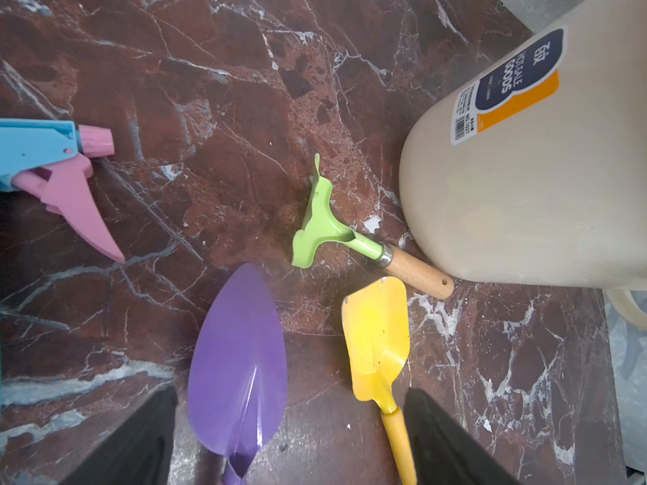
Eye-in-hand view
7cm forward along the gripper axis — would that still leave it short of the green rake at x=319, y=219?
Answer:
Yep
alignment move for the cream bucket at x=543, y=197 in centimeters?
Answer:
For a straight-on approach to the cream bucket at x=543, y=197, shift the end effector 15cm right and 3cm up.
How far must I push the gripper forward so the fingertips line up with the yellow shovel at x=376, y=333 in centimeters?
Answer:
Along the gripper's pointing direction, the yellow shovel at x=376, y=333 lies ahead of the fingertips by 12cm.
Which way is the purple trowel at x=235, y=364 from the fingertips, left or right, and how far in centimeters?
Answer:
The side-to-side move that centers the gripper on the purple trowel at x=235, y=364 is 3cm left.
How far to the left or right of where the gripper is pointing is the yellow shovel at x=376, y=333 in centimeters?
Answer:
The lateral move that lines the hand up with the yellow shovel at x=376, y=333 is 7cm right.
I'd like the distance from the camera to the purple trowel at x=235, y=364. Measure in centimeters.
Answer:
In camera coordinates, the purple trowel at x=235, y=364 has a depth of 16cm.
